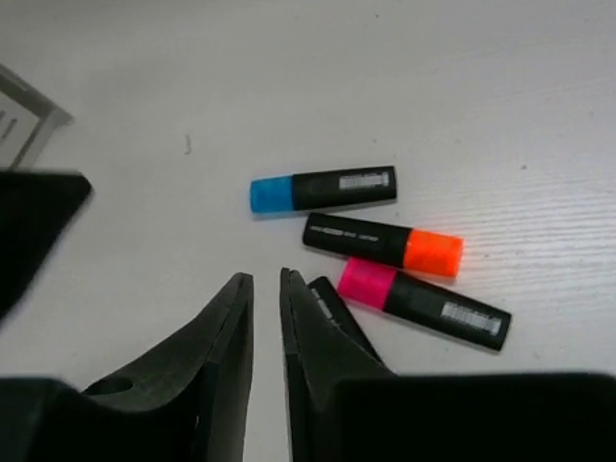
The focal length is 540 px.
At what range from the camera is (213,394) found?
0.255 ft

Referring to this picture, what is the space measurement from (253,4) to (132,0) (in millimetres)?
134

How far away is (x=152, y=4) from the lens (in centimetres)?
49.8

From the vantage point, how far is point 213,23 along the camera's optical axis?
46.9 cm

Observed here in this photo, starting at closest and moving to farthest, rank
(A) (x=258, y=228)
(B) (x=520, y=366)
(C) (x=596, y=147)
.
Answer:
(B) (x=520, y=366)
(C) (x=596, y=147)
(A) (x=258, y=228)

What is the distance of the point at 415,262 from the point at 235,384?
25.1cm

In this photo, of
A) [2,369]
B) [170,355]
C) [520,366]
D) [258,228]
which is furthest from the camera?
[2,369]

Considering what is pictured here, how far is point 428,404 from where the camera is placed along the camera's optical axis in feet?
0.11

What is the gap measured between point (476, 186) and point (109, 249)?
285 millimetres

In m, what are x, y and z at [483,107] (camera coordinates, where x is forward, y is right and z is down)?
(0.375, 0.122, -0.086)

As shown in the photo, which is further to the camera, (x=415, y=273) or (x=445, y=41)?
(x=445, y=41)

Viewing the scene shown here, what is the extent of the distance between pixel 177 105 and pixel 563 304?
1.086 feet

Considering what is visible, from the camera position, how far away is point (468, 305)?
0.33m

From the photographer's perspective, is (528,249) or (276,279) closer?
(528,249)

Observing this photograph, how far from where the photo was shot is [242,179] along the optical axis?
1.354 feet

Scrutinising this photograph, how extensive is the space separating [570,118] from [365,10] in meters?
0.18

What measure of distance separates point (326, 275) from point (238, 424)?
10.28 inches

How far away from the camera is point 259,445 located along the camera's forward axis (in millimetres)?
350

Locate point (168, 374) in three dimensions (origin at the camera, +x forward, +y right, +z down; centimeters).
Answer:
(7.8, -2.0, 2.1)

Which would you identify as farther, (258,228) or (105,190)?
(105,190)

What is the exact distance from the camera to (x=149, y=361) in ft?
0.28

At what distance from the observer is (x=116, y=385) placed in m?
0.07

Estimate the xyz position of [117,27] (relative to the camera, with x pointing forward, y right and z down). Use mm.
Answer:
(502, -184, -196)
